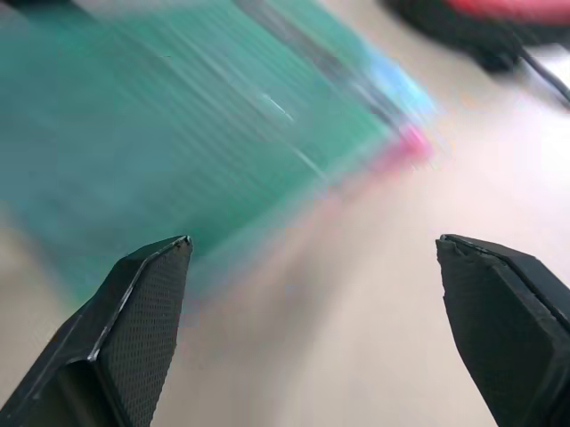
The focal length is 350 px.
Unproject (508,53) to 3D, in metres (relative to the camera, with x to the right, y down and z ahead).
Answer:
(0.211, -0.147, 0.320)

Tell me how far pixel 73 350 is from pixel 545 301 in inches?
3.22

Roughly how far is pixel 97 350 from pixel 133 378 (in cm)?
1.2

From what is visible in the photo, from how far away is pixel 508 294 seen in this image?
0.221 feet

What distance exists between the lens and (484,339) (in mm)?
76

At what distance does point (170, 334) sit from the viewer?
0.082 meters

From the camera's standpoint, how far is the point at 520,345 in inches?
2.53

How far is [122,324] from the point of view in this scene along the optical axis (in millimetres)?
62

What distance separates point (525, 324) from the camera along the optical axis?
6.3 cm

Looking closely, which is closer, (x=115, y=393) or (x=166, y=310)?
(x=115, y=393)

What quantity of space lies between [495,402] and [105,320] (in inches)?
3.05

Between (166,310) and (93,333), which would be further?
(166,310)

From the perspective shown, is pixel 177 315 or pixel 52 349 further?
pixel 177 315

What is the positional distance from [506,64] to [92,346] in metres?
0.399

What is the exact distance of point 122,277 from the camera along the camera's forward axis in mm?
70

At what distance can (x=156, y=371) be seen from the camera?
73 mm

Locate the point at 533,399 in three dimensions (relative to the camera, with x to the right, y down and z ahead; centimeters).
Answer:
(4.4, 3.3, 6.1)

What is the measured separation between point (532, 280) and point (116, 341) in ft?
0.254

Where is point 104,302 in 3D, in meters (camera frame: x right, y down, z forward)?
(-0.032, 0.016, 0.064)

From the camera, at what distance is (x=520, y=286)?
0.067 m
